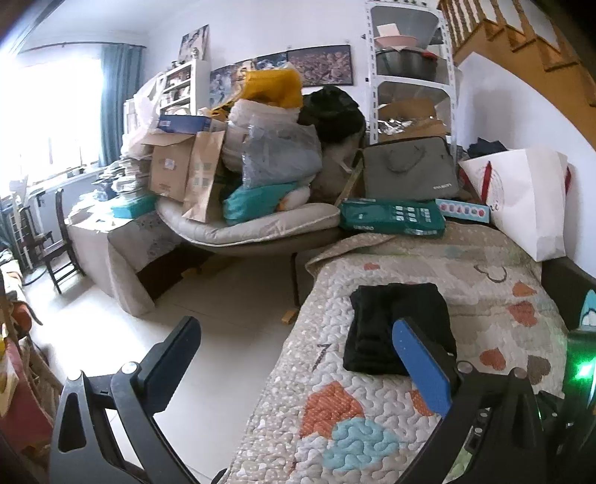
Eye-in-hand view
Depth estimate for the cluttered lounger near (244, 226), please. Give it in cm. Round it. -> 70 centimeters
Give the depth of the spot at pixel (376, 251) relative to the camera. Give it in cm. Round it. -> 66 centimeters
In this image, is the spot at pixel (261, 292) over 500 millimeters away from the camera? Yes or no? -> yes
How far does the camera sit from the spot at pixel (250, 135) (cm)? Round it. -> 70 centimeters
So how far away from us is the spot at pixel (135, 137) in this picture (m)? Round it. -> 0.75 meters
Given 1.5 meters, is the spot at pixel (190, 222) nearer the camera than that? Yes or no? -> yes
